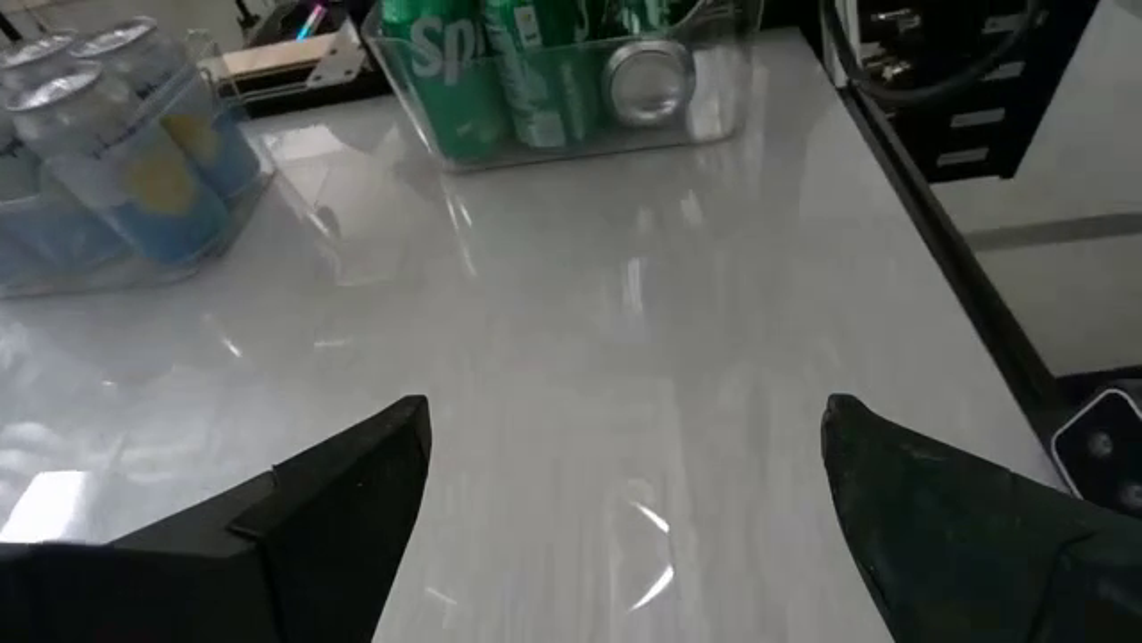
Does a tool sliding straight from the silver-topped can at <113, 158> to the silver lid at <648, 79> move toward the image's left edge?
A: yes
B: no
B
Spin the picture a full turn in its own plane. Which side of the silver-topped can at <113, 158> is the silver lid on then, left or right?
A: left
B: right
B
